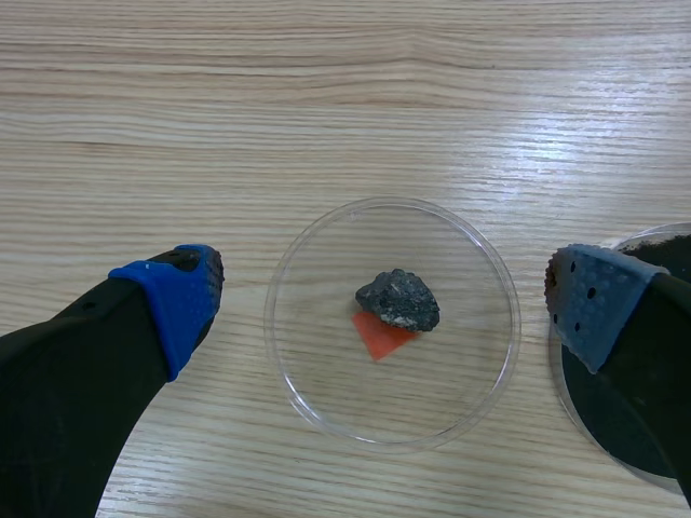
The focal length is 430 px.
(1) depth of the surface at (528,315)
(in cm) A rough figure will do. Just the number.
Solution: 15
(2) camera to the surface at (144,65) distance pls
(in cm) A rough figure will do. Just the number.
Solution: 19
(3) What is the depth separation between the surface at (543,128) and the surface at (40,104), the farther of the two? (in cm) A rough figure will do. Just the number.
Solution: 3
(4) Under 40 cm from the camera, the surface at (22,94)? (Y/N)
Solution: Y.
(5) Can you estimate how far the surface at (22,94) is from the surface at (209,140)? (in cm) A rough figure will do. Just the number.
Solution: 10
(6) Is the surface at (209,140) at less than 33 cm from the camera? (Y/N)
Solution: Y.
(7) Give the depth of the surface at (138,219) relative to the camera. (in cm) A rough figure will do. Just the number.
Solution: 18
